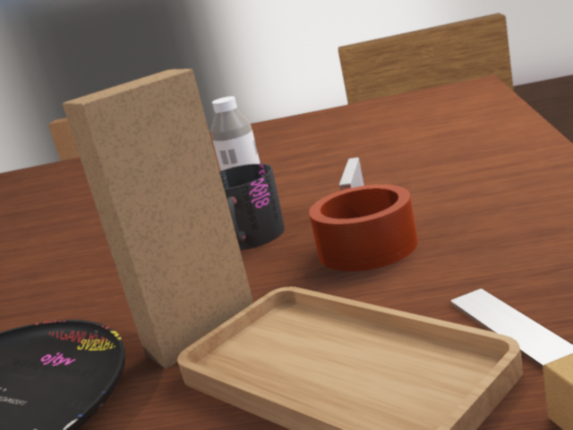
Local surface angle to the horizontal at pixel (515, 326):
0 degrees
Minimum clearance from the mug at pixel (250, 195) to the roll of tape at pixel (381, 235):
2.7 inches
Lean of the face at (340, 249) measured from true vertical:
0 degrees
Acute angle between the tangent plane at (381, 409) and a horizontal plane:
0 degrees
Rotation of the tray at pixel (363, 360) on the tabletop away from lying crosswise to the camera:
43 degrees
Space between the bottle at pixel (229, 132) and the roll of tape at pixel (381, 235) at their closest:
10.1 inches
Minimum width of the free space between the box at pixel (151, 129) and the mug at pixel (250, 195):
3.8 inches
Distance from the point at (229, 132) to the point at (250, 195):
8.5 inches
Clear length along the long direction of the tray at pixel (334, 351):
8.4 inches
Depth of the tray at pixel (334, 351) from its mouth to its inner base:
0.5 inches
